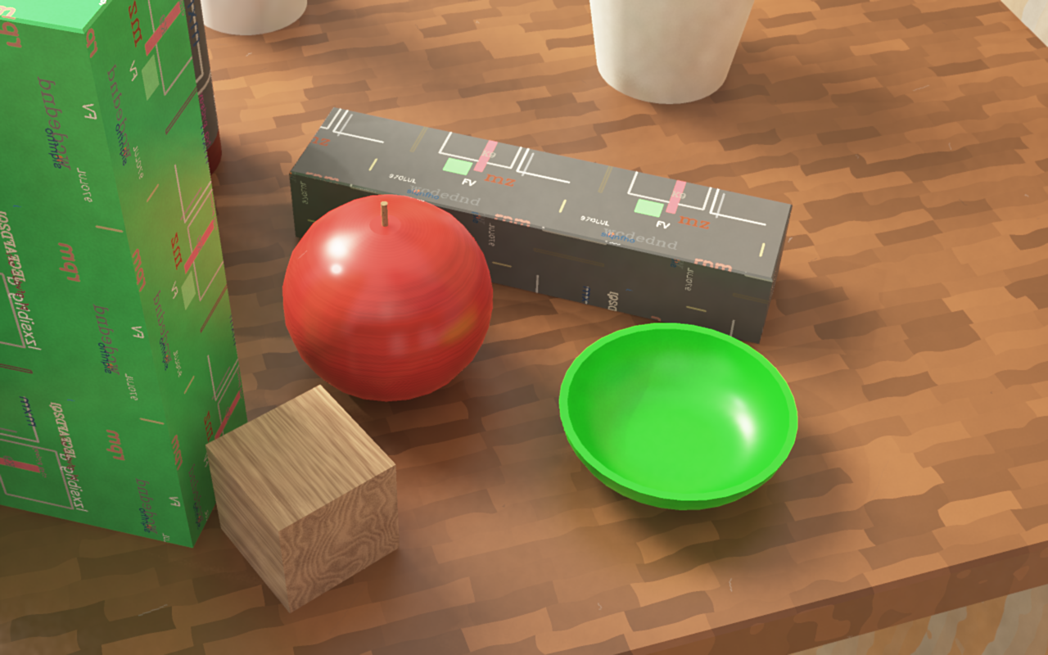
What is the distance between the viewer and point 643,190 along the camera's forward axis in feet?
1.995

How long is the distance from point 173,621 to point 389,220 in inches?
6.36

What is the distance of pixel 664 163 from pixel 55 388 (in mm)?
321

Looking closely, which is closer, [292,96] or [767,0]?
[292,96]

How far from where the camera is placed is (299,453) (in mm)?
488

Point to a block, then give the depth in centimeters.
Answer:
(304,496), 47.5 centimeters

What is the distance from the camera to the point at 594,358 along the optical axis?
55.9cm

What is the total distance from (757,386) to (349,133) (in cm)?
21.0

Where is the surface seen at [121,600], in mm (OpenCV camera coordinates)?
(-139, 94, 498)

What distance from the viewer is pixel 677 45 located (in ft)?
2.246

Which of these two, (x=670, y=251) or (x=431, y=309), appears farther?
(x=670, y=251)

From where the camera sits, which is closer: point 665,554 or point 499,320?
point 665,554

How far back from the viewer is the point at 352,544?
497 millimetres

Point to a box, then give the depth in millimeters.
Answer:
(563, 220), 592 millimeters

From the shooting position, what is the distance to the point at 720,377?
0.568 m

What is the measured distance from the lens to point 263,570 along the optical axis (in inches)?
19.70

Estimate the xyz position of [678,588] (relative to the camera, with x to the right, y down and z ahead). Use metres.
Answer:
(0.055, 0.092, 0.510)

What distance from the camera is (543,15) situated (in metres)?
0.769

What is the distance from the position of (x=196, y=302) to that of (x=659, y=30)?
0.298 metres
